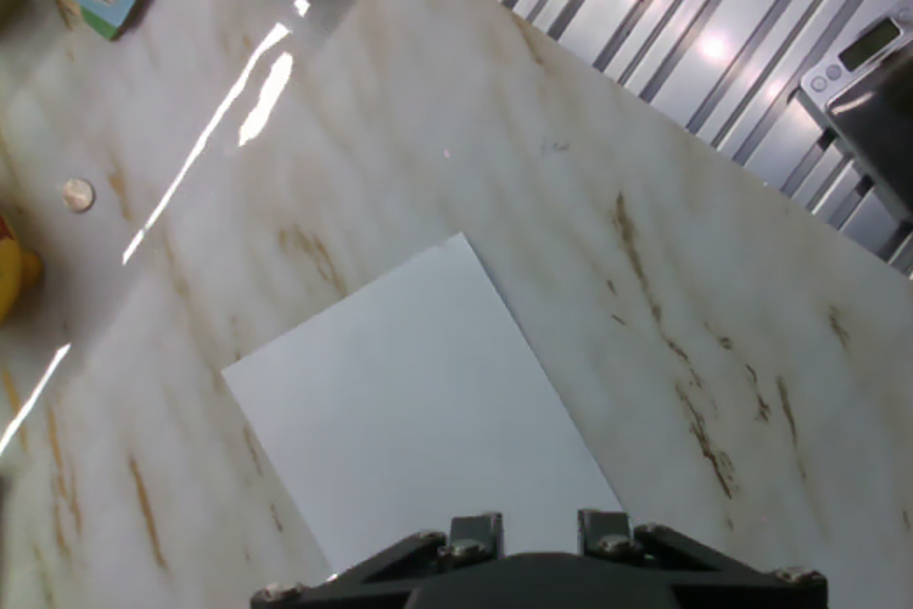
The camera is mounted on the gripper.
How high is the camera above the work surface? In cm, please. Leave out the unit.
56.3

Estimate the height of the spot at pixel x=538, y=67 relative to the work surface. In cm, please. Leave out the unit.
0.0

